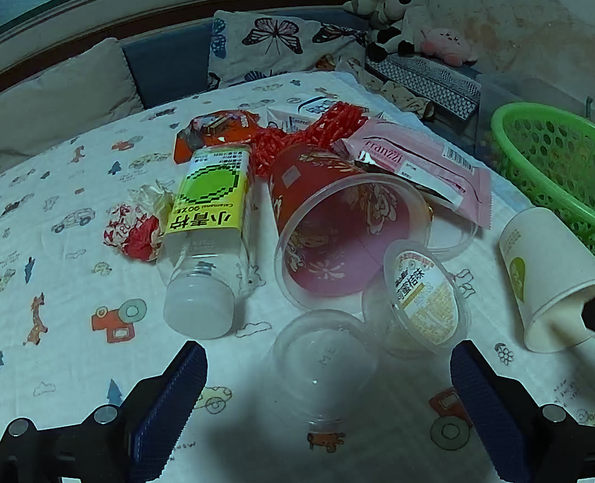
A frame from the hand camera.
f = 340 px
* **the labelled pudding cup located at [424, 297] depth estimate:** 0.183 meters.
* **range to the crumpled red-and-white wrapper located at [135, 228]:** 0.220 meters.
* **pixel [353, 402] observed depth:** 0.160 meters.
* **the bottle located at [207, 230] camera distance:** 0.203 meters.
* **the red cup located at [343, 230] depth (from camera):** 0.246 meters.
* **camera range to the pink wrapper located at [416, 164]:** 0.235 meters.
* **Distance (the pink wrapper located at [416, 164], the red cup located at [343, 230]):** 0.073 meters.
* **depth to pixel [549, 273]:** 0.162 meters.
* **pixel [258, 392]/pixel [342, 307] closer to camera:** Pixel [258, 392].
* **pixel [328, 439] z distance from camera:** 0.152 meters.
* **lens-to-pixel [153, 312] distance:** 0.214 meters.
